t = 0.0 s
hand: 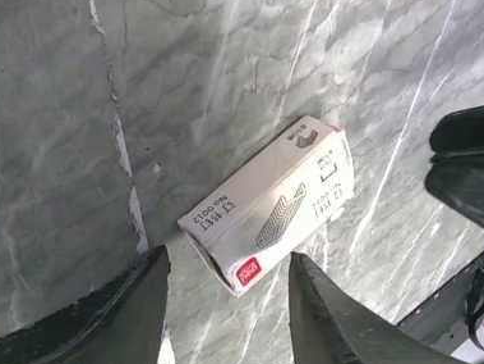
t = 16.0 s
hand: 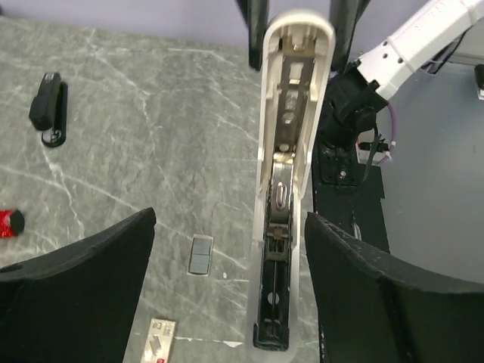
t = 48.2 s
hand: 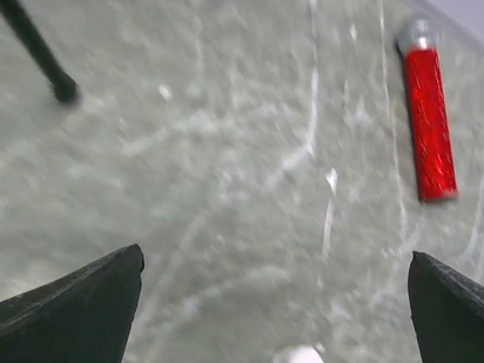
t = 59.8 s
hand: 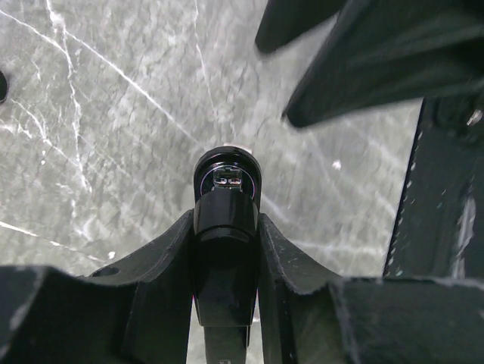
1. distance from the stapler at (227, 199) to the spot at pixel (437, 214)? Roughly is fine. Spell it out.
Eleven inches.
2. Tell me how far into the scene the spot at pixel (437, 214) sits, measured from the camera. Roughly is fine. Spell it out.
Twelve inches.
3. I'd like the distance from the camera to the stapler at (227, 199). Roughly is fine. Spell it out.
Five inches.
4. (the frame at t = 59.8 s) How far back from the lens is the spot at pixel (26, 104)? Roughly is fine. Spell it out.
Twelve inches.
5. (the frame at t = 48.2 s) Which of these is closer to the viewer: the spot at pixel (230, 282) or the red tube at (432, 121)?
The spot at pixel (230, 282).
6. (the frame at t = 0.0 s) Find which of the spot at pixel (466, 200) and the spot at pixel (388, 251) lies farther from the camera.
The spot at pixel (388, 251).
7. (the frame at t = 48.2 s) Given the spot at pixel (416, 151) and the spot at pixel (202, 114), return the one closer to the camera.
The spot at pixel (202, 114).
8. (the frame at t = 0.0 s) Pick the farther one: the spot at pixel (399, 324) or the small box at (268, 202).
The spot at pixel (399, 324).
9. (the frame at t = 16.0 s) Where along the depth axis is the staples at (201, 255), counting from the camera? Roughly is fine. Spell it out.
Seventeen inches.
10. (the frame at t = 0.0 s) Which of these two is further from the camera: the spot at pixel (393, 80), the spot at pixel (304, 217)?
The spot at pixel (393, 80).
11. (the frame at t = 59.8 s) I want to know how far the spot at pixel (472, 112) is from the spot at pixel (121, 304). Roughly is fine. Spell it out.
Sixteen inches.
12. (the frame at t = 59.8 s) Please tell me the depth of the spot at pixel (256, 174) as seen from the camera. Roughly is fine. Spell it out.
Six inches.
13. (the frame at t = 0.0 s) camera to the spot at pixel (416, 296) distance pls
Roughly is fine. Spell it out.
Thirteen inches.
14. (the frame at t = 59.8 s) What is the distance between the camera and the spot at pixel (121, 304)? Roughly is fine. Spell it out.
Two inches.
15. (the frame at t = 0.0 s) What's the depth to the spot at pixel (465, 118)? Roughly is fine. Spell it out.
Six inches.
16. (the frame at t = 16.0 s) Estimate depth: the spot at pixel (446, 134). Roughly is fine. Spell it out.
Twenty-three inches.
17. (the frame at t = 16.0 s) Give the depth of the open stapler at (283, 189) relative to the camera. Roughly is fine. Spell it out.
Six inches.
